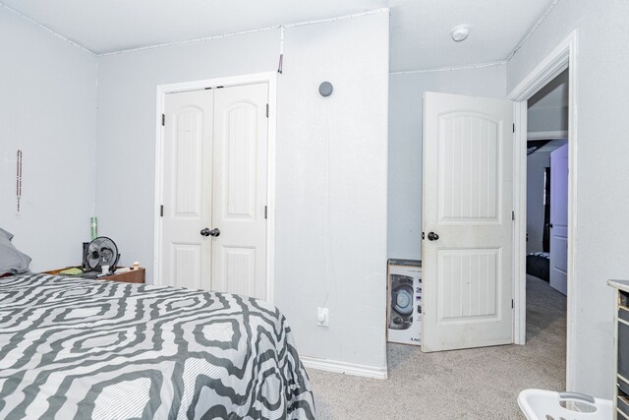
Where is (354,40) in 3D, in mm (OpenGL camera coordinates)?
(278, 1183, -2211)

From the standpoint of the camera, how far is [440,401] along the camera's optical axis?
6.14 feet

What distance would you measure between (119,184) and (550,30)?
3.50 m

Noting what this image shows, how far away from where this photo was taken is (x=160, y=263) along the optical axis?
271cm

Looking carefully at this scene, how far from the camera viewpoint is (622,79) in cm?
142

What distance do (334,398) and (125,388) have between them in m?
1.47

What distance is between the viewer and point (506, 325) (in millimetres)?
2719

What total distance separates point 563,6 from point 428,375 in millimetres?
2500

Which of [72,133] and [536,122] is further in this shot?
[536,122]

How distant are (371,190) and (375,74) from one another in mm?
794

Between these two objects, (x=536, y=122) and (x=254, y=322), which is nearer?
(x=254, y=322)

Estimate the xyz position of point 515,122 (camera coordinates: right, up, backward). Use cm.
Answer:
(176, 77, -277)

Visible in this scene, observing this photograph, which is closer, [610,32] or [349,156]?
[610,32]

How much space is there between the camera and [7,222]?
2244 millimetres

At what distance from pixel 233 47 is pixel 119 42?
1026mm

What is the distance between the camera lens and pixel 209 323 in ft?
3.62

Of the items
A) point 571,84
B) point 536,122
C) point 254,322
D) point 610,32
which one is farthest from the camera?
point 536,122

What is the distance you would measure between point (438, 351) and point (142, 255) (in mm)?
2634

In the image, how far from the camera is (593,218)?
160cm

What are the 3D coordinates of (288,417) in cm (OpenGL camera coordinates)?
(-11, -87, -132)

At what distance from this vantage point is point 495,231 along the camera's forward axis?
2.70 m

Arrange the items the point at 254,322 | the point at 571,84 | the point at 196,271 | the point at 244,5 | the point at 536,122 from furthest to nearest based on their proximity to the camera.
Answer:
the point at 536,122 > the point at 196,271 > the point at 244,5 > the point at 571,84 > the point at 254,322

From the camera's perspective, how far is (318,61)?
2.29 metres
